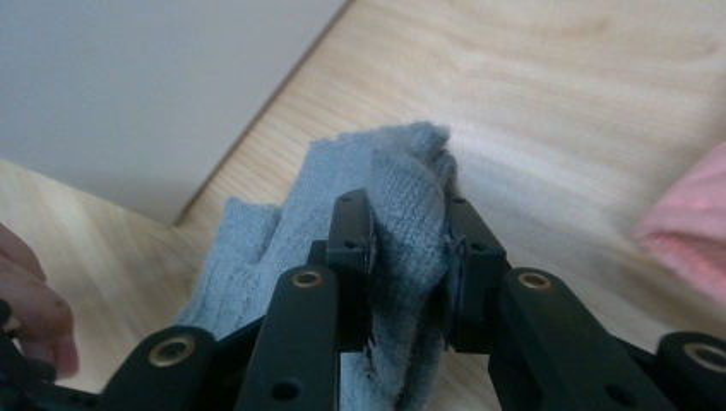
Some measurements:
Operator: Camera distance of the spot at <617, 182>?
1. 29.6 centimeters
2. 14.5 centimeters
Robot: 2.
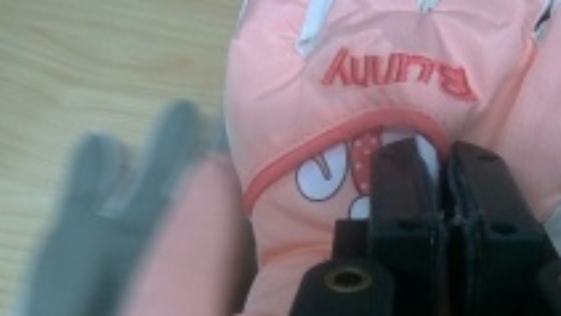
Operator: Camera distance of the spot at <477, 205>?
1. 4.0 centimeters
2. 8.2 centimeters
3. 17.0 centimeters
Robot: 2.
